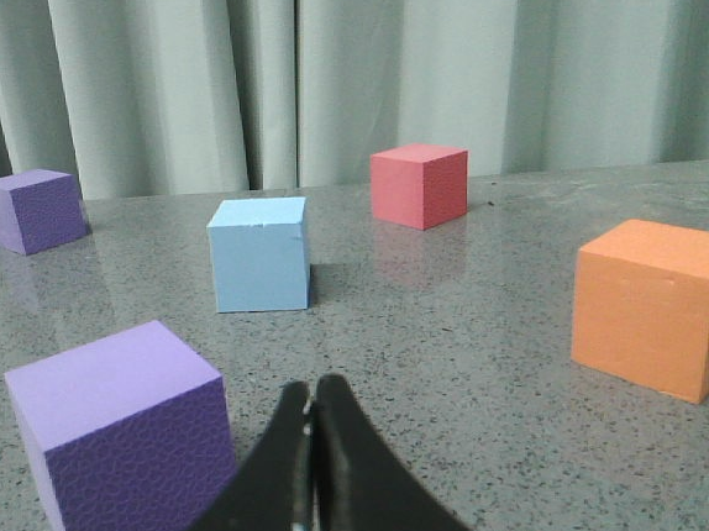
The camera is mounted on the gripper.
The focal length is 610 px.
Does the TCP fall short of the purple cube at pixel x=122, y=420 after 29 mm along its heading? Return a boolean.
True
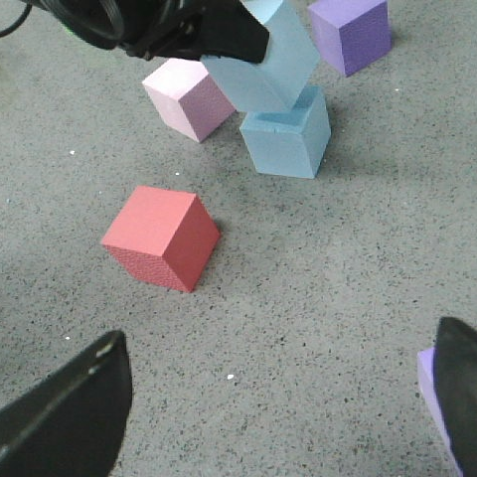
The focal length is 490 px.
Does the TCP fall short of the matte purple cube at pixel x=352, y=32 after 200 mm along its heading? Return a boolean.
True
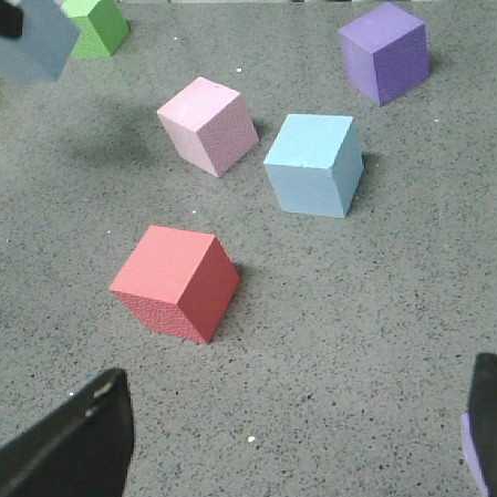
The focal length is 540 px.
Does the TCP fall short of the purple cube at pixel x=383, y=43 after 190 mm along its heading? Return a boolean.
True
